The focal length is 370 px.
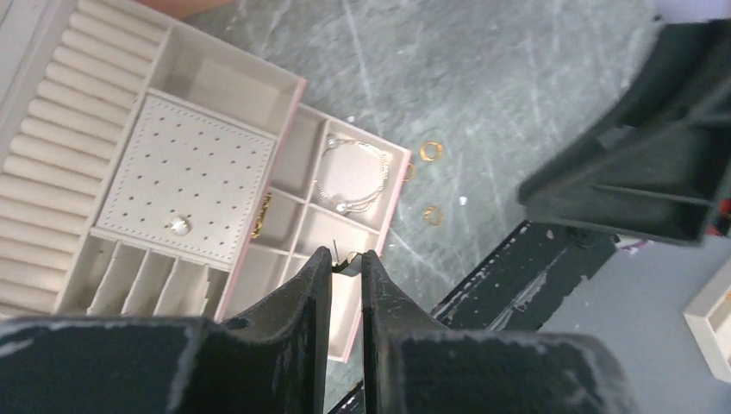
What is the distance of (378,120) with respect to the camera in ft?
1.317

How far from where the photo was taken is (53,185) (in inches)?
10.05

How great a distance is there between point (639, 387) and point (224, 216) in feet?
1.970

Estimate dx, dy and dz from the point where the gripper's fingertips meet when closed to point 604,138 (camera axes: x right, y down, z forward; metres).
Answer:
(0.137, -0.056, 0.052)

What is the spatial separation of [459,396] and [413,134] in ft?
1.309

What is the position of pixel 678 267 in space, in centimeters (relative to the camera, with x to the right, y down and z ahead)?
(46.7, 8.7, 54.7)

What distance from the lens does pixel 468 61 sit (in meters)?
0.438

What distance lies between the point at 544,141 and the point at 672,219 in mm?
305

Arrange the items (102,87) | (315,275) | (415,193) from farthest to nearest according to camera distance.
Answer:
(415,193)
(102,87)
(315,275)

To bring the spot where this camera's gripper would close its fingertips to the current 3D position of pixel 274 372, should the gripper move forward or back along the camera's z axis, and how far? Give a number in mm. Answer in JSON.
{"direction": "back", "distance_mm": 103}

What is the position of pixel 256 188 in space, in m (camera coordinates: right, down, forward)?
(-0.084, -0.016, 0.288)

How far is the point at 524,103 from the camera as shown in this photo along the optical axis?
0.463 metres

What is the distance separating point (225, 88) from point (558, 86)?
0.410 m

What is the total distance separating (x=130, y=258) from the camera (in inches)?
10.51

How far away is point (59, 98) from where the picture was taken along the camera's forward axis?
0.838 feet

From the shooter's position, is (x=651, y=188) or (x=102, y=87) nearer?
(x=651, y=188)

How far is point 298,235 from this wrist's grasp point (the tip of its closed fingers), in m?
0.223

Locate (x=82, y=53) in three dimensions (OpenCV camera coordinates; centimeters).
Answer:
(-19.9, -11.0, 26.0)

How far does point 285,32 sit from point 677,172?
1.118 ft

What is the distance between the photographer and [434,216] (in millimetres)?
422

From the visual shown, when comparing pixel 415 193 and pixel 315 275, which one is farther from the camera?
pixel 415 193

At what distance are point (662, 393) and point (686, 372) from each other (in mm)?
58

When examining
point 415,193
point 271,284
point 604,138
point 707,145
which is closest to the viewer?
point 707,145

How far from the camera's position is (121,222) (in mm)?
260

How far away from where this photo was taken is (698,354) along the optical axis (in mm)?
561

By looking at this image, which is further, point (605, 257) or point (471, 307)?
point (605, 257)

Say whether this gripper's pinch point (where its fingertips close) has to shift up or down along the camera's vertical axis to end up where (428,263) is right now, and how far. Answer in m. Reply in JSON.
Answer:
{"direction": "down", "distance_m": 0.043}
